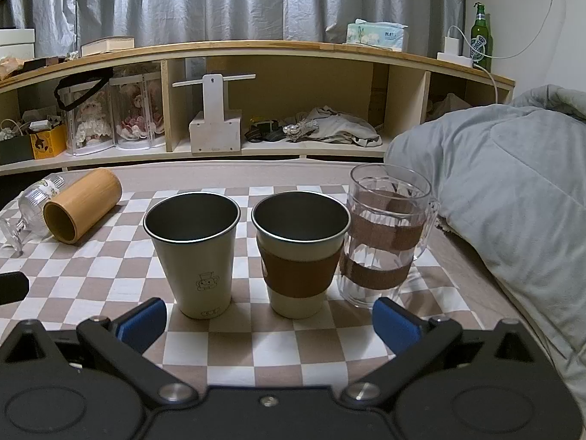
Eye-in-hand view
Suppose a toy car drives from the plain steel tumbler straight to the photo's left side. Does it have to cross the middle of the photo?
no
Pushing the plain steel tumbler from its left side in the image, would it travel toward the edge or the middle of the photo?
the middle
